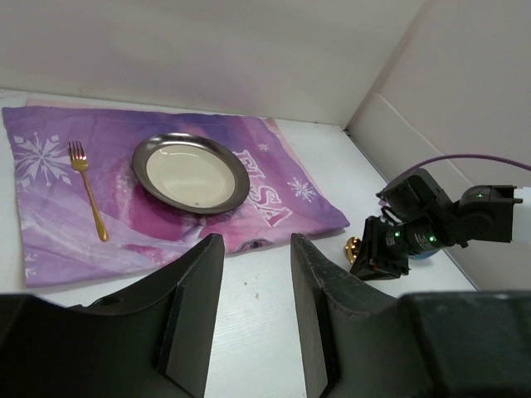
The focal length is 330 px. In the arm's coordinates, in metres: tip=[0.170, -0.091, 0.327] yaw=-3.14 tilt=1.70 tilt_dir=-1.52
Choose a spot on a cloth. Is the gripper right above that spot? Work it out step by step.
Cloth: at (150, 232)
Where the gripper would land: below the picture
Offset right in the picture ~ -0.067 m
Offset up in the picture ~ 0.244 m
Picture right, in the arm's axes = (cos(yaw), sin(yaw)) = (cos(-3.14), sin(-3.14)) = (-1.000, -0.002)
Picture up, in the arm's axes = (-sin(yaw), cos(yaw)) = (0.002, -1.000)
Move = offset right * picture right + offset up * picture up = -0.067 * (-1.000, -0.002) + 0.244 * (0.002, -1.000) = (0.067, -0.244) m
New position = tip + move = (0.170, -0.091) + (0.067, -0.244) = (0.237, -0.335) m
Distance to move = sqrt(0.067**2 + (-0.244)**2) = 0.253 m
Lined up (within 0.02 m)? 0.253 >= 0.02, so no
